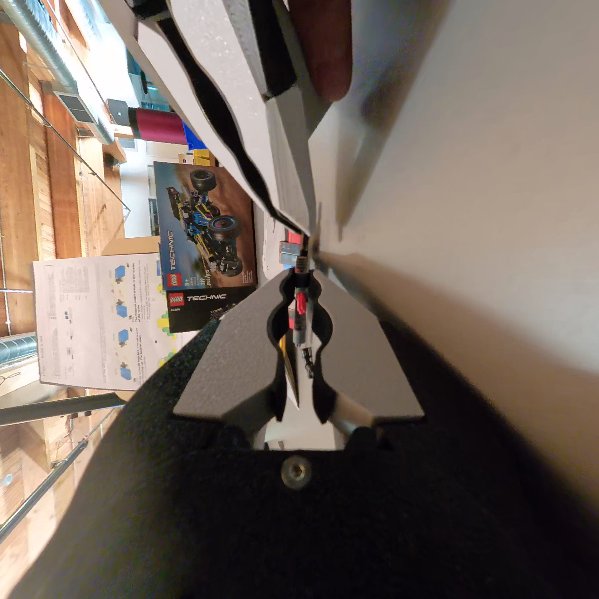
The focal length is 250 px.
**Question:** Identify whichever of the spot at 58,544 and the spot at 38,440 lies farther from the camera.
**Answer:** the spot at 38,440

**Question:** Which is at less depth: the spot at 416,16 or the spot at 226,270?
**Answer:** the spot at 416,16

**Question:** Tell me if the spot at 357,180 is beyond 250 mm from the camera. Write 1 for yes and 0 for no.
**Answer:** 0

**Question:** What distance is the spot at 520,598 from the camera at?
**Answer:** 37 mm

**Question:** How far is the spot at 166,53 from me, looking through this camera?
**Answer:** 95 mm

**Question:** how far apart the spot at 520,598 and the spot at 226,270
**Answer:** 412 mm

